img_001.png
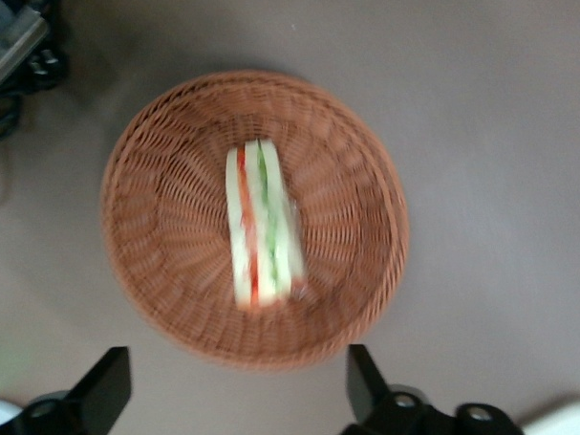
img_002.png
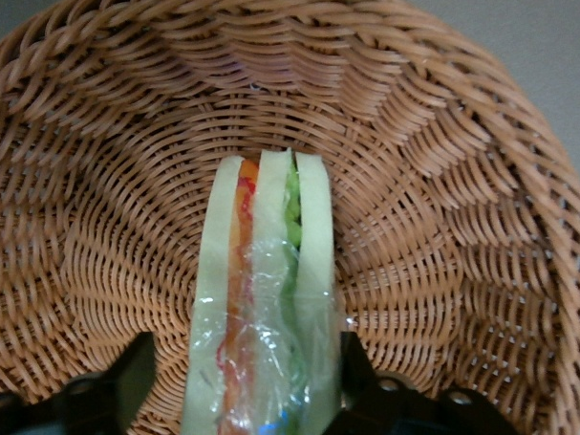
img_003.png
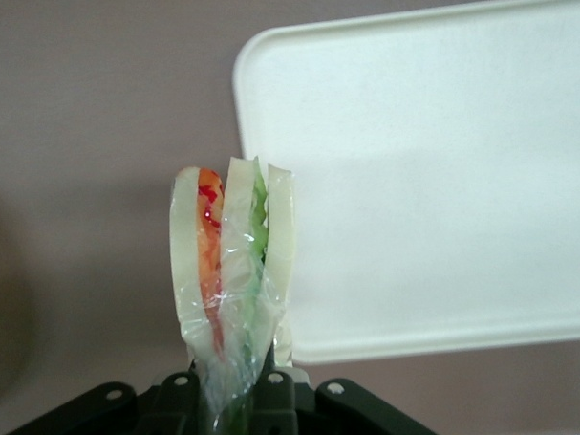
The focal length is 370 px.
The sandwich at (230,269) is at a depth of 0.144m.
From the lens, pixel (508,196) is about 0.301m away.
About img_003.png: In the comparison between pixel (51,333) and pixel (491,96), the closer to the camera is pixel (491,96).
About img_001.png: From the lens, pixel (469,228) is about 0.376m away.
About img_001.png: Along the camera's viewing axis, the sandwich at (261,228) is 0.320m out.
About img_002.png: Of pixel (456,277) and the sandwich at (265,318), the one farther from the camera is pixel (456,277).
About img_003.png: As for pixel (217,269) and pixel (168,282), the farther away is pixel (168,282).
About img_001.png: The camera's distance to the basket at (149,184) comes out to 0.373m.
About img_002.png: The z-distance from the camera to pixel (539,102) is 0.170m.
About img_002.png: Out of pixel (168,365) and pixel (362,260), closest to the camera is pixel (362,260).
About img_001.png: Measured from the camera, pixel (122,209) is 0.361m away.
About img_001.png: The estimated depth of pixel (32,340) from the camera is 0.470m.
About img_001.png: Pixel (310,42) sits 0.345m from the camera.
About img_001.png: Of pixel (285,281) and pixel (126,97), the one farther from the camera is pixel (126,97).
